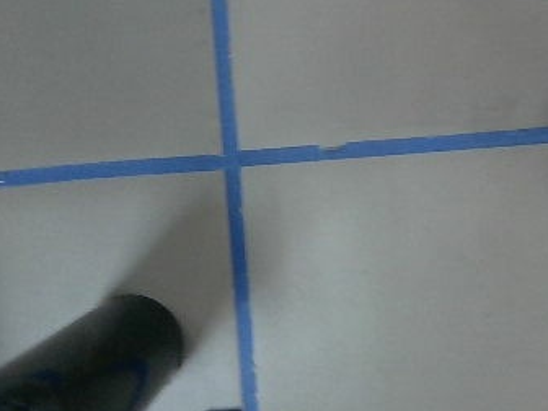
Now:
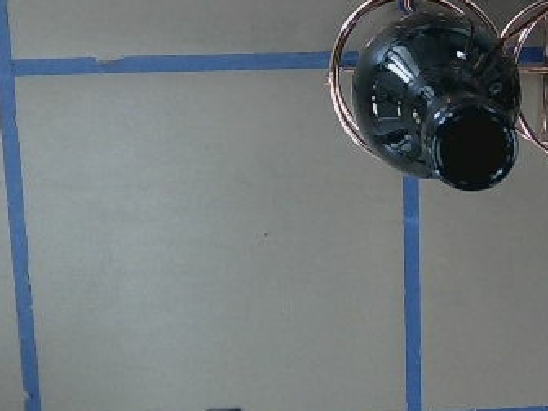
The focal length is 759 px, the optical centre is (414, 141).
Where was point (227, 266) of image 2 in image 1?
[450, 348]
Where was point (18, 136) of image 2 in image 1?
[245, 225]
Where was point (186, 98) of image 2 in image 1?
[408, 181]
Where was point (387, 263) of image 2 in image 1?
out of view
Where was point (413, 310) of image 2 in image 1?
out of view
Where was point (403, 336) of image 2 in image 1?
out of view
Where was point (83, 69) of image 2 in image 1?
[307, 156]
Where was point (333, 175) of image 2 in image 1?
out of view
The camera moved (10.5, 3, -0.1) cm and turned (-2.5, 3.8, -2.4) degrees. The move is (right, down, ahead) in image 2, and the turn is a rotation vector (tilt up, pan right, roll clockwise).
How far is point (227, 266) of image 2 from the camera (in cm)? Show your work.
Same point in image 1: (450, 348)
Lens distortion: small
Corrected for the turn = (450, 348) rotated by (2.5, -3.8, 2.4) degrees = (392, 313)
Parallax in x = 392 - 227 = 165 px
Pixels from centre = 392 - 414 = -22 px
Depth = (focal length * move right - pixels from centre * move ahead) / parallax = (759 * 10.5 - (-22) * (-0.1)) / 165 = (7969.5 - 2.2) / 165 = 7967.3 / 165 = 48.3 cm
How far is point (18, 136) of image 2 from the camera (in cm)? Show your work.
Same point in image 1: (245, 225)
Lens distortion: small
Corrected for the turn = (245, 225) rotated by (2.5, -3.8, 2.4) degrees = (189, 184)
Parallax in x = 189 - 18 = 171 px
Pixels from centre = 189 - 414 = -225 px
Depth = (focal length * move right - pixels from centre * move ahead) / parallax = (759 * 10.5 - (-225) * (-0.1)) / 171 = (7969.5 - 22.5) / 171 = 7947 / 171 = 46.5 cm
